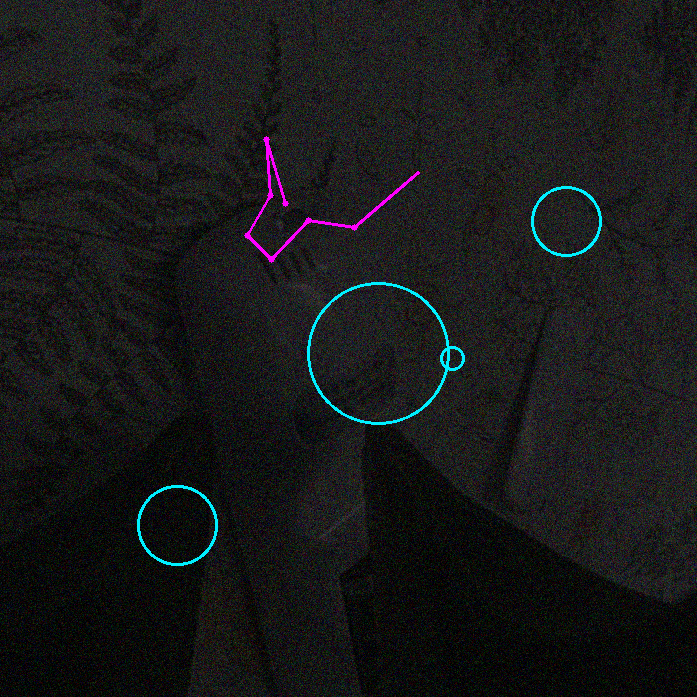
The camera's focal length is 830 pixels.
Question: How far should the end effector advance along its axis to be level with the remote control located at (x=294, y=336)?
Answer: About 14 millimetres.

